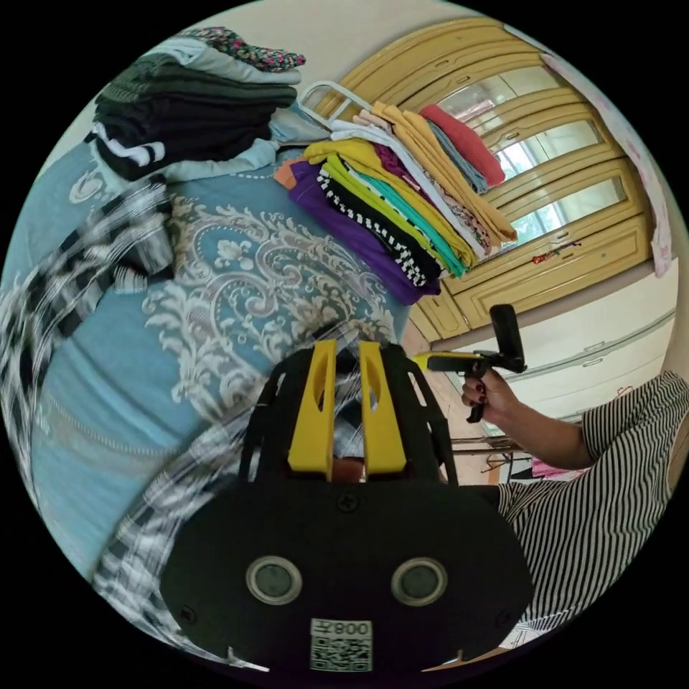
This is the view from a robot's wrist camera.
The point at 456,255 or the point at 204,265, which one's closer? Answer: The point at 204,265.
Tell me whether the point at 488,477 is closer to the camera than the point at 485,297. Answer: No.
Next: the point at 319,198 or the point at 417,183, which is closer to the camera? Answer: The point at 417,183.
